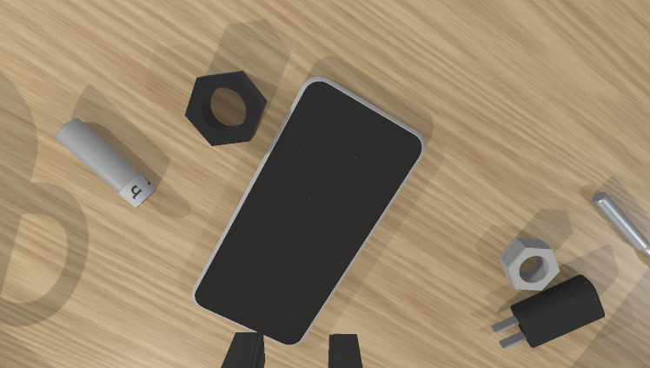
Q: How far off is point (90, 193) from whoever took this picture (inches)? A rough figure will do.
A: 9 in from the camera.
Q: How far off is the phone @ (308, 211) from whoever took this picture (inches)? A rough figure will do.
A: Approximately 9 in.
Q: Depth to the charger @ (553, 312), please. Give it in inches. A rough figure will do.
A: 10 in, roughly.
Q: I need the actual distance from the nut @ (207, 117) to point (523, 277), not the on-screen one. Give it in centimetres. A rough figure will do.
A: Somewhere around 19 cm.
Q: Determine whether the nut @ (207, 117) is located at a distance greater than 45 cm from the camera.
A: no
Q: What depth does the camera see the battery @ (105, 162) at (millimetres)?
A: 218 mm or so.
